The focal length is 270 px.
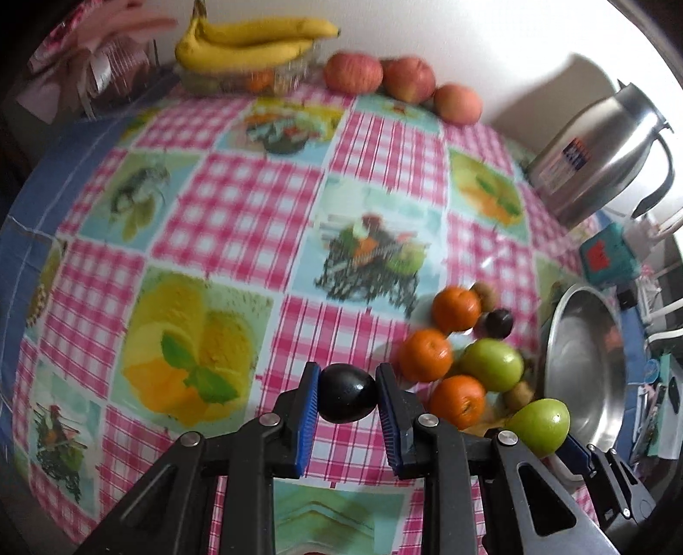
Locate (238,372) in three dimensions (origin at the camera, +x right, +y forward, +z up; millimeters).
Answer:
(-71, 163, -64)

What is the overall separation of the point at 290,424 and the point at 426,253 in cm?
19.0

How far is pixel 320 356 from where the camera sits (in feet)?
0.58

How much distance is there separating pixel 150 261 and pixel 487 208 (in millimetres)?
340

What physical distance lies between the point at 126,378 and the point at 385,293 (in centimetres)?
21.7

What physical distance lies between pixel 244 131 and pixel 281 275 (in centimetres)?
17.8

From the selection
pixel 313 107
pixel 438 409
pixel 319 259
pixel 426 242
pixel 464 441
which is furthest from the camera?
pixel 313 107

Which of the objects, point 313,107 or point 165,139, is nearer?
point 165,139

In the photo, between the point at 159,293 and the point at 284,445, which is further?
the point at 159,293

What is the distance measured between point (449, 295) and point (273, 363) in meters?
0.14

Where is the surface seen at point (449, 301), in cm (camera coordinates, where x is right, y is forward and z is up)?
(7.8, 18.1, -1.6)

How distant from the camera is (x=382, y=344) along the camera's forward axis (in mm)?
187

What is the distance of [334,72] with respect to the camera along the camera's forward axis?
273mm

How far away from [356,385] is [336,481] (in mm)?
103

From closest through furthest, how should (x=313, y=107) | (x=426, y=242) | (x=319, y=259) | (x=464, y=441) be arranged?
(x=464, y=441), (x=319, y=259), (x=426, y=242), (x=313, y=107)

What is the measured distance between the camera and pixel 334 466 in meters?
0.15

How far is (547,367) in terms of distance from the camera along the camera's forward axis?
16.7 cm

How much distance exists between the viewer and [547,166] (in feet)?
0.91

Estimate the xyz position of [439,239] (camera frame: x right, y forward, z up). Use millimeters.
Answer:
(90, 233, 37)

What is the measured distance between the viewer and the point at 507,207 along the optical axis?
273 millimetres

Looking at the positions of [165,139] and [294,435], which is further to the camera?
[165,139]

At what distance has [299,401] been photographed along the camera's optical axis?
0.268ft

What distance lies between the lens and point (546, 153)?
27.7 centimetres
